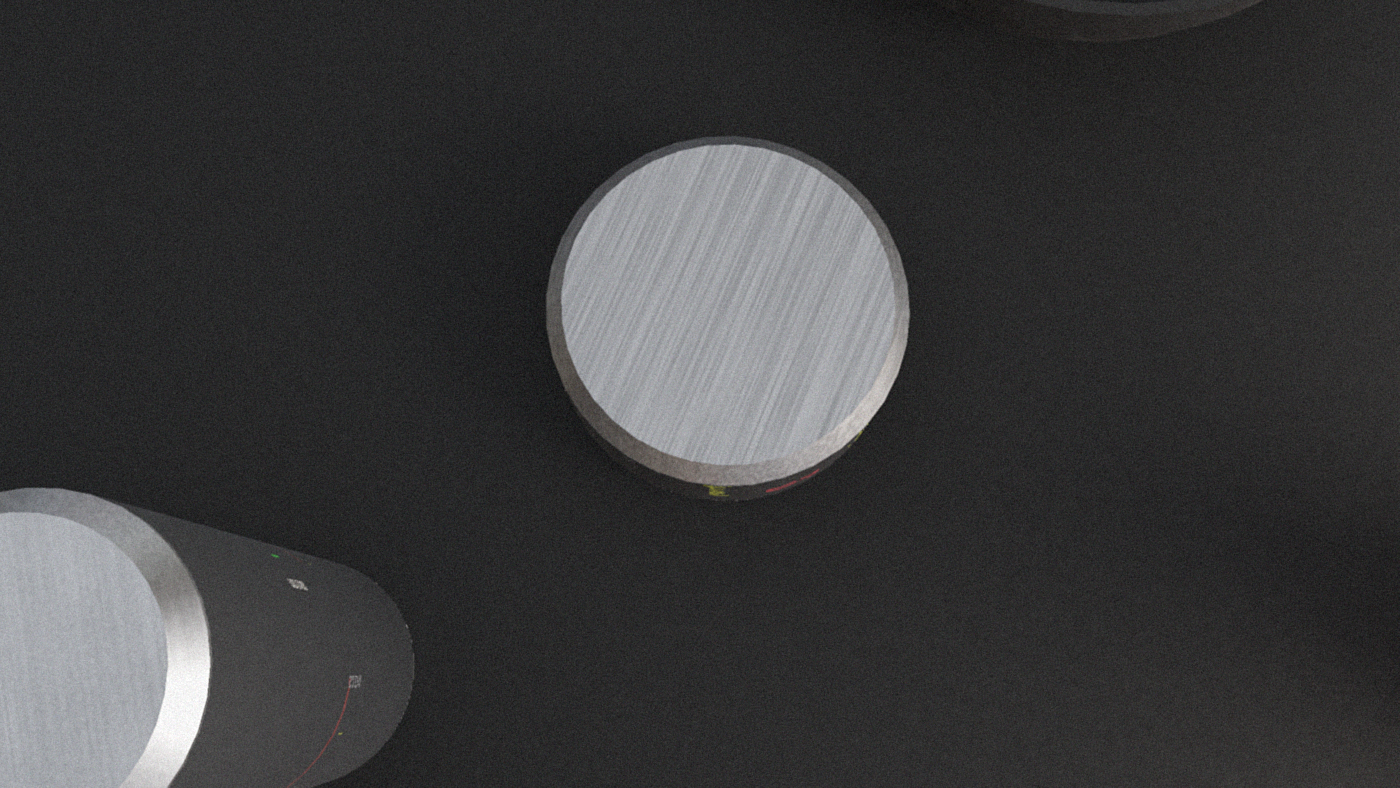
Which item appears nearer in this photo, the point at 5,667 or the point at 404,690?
the point at 5,667

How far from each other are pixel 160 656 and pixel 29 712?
0.060ft

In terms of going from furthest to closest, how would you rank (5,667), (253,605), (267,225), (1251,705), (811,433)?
(267,225) > (1251,705) > (811,433) > (253,605) > (5,667)

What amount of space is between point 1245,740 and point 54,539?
0.858 ft

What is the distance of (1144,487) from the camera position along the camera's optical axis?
0.306m

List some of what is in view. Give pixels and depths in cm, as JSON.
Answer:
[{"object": "can", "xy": [727, 316], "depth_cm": 27.9}]

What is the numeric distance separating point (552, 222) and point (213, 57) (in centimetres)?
10.5

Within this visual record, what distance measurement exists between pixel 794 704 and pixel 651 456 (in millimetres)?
73

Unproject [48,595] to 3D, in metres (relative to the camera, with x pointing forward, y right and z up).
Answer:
(0.167, -0.090, -0.028)

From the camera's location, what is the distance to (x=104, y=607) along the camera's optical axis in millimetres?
166

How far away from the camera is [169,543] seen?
0.568 feet

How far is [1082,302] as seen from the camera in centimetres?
31.6

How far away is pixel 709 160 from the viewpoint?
287 mm

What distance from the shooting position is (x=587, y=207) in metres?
0.286

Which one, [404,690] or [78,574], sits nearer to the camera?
[78,574]

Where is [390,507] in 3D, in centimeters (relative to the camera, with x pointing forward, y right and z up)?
(30.4, -7.8, -2.8)

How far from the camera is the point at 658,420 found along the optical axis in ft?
0.896

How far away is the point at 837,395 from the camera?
27.5 centimetres
